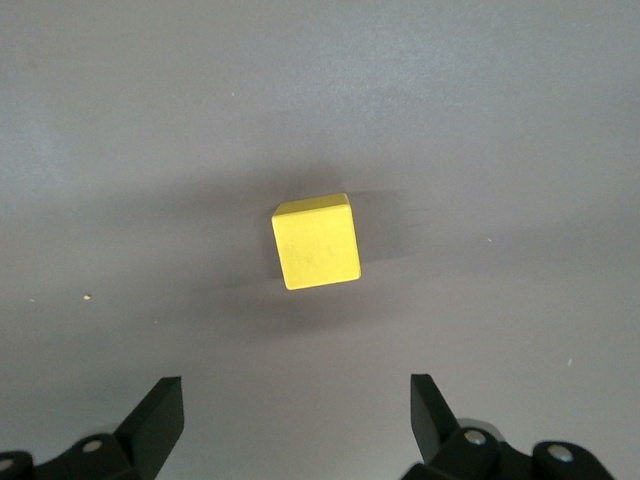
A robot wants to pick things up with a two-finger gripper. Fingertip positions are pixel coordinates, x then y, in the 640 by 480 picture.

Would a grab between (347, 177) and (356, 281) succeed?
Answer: Yes

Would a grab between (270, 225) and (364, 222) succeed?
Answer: Yes

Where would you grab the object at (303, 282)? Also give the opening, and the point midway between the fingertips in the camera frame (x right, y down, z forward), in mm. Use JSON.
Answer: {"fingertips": [[268, 243], [369, 227]], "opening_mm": 73, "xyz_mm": [-3, -4, 274]}

